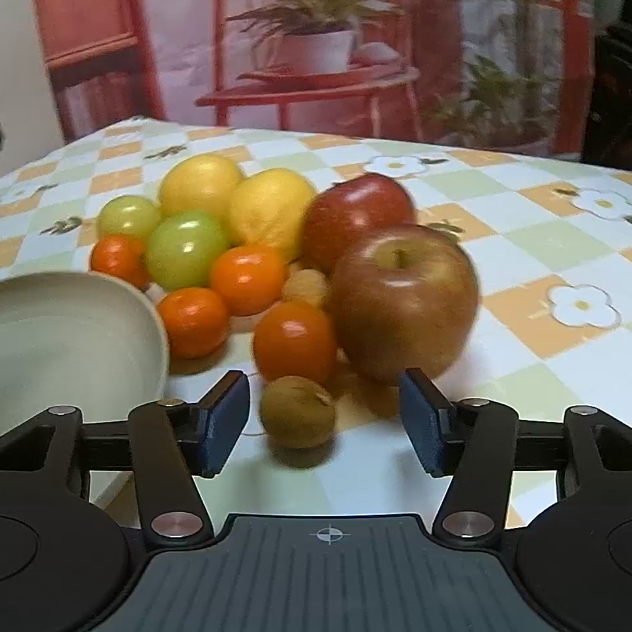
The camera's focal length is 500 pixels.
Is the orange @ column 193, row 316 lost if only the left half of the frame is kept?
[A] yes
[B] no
B
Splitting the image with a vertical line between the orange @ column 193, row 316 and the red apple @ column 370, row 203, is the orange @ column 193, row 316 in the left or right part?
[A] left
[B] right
A
